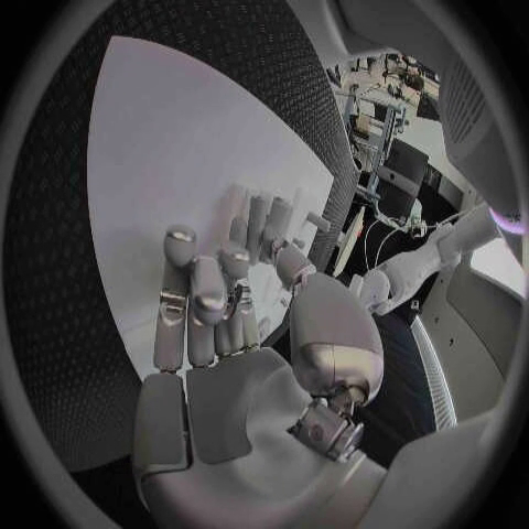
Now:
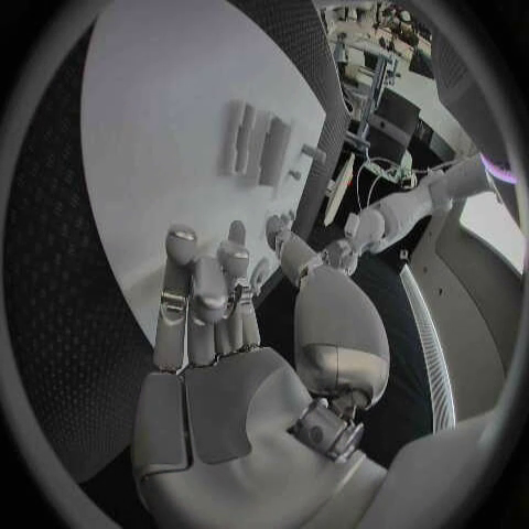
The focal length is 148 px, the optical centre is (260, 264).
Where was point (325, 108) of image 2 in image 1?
[333, 173]
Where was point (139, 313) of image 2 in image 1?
[139, 360]
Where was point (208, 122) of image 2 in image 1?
[209, 208]
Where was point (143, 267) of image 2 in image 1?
[146, 326]
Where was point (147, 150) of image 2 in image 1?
[151, 234]
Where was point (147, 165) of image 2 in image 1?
[151, 247]
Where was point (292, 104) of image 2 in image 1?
[297, 176]
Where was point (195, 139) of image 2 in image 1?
[197, 224]
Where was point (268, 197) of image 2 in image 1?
[270, 266]
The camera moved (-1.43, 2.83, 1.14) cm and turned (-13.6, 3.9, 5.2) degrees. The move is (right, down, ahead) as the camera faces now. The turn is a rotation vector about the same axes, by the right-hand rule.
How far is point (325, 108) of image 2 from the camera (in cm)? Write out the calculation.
Same point in image 1: (333, 173)
Lens distortion: too large to triangulate
Estimated depth ~ 23.8 cm
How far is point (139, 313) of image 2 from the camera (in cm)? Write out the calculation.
Same point in image 1: (139, 360)
Lens distortion: too large to triangulate
Estimated depth ~ 11.1 cm
